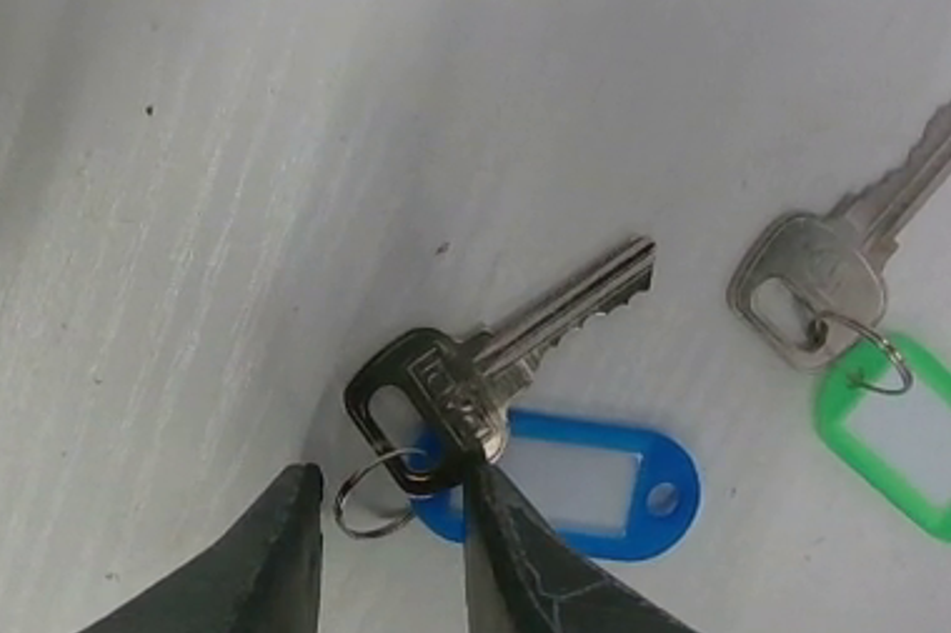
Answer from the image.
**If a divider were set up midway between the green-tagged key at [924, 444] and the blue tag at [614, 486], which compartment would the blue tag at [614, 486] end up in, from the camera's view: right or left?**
left

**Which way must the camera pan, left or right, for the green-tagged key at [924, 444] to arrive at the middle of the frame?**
right

